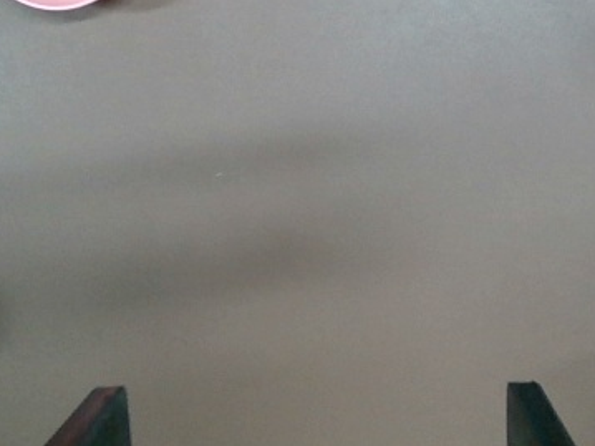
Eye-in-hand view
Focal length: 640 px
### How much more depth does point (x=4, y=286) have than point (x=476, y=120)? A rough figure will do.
Around 0.09 metres, I think.

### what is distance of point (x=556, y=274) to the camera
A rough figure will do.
I'd estimate 0.56 metres.

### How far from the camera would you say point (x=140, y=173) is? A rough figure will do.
Depth: 0.58 metres.

